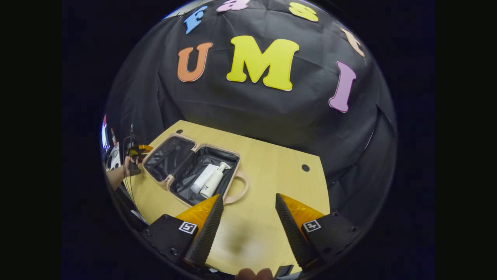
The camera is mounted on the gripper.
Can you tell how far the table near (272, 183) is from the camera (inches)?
The distance between the lens and the table near (272, 183) is 22.4 inches.
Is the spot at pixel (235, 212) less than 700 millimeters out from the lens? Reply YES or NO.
YES
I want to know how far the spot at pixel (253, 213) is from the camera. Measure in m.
The spot at pixel (253, 213) is at a depth of 0.441 meters.
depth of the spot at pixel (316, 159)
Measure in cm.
From the viewpoint of this photo, the spot at pixel (316, 159) is 74.6 centimeters away.
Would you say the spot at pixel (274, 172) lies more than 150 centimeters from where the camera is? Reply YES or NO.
NO
